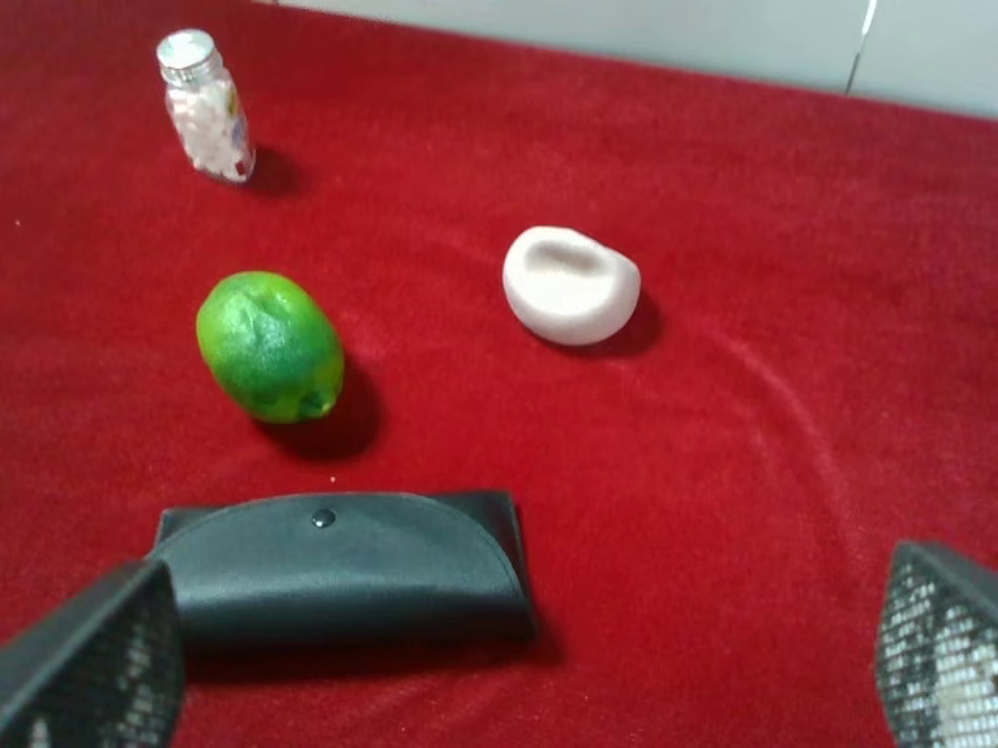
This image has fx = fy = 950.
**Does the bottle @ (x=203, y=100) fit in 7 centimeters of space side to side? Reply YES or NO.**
YES.

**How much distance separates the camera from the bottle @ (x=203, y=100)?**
0.530 meters.

